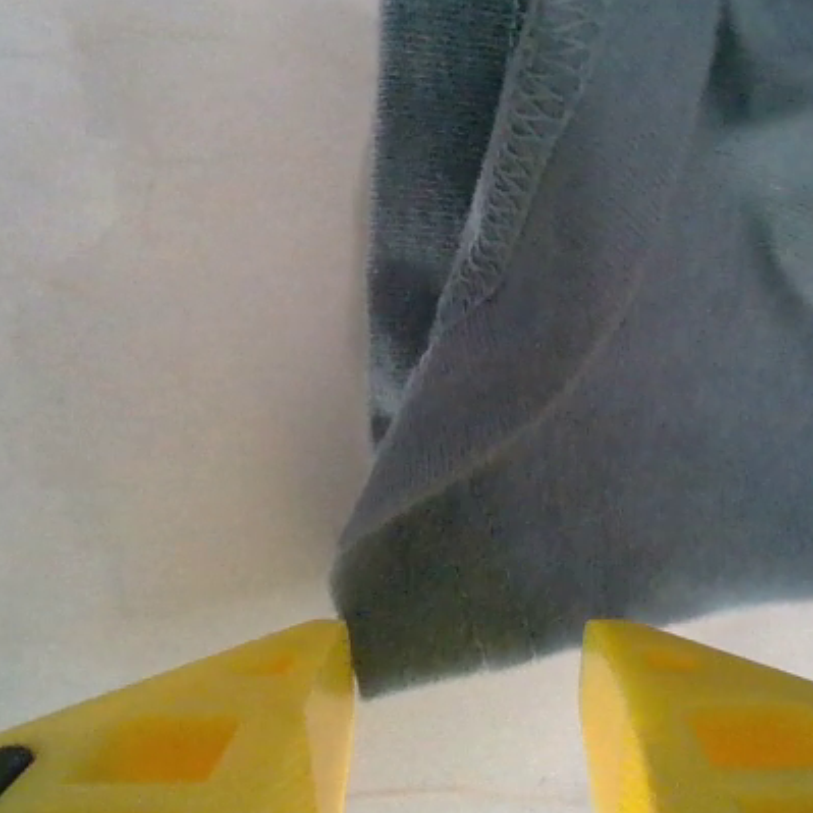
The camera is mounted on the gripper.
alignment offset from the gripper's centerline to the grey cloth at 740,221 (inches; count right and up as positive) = 1.3, 1.8
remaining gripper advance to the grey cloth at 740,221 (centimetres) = 2.8
